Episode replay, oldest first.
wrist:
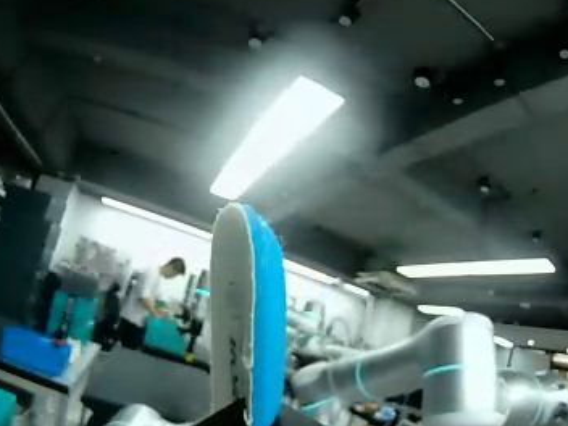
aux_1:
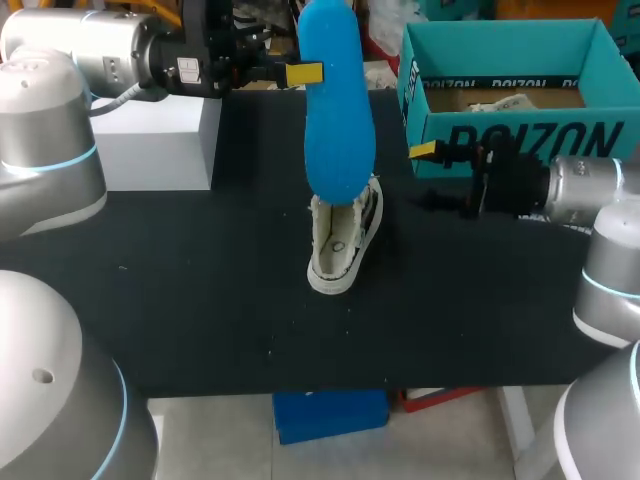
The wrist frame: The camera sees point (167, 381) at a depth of 170 cm.
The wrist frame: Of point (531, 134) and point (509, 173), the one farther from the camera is point (509, 173).
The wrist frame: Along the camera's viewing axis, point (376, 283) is 482 cm out.
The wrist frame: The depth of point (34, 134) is 357 cm.
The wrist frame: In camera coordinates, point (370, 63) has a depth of 212 cm.
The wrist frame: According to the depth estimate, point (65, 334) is 161 cm from the camera.
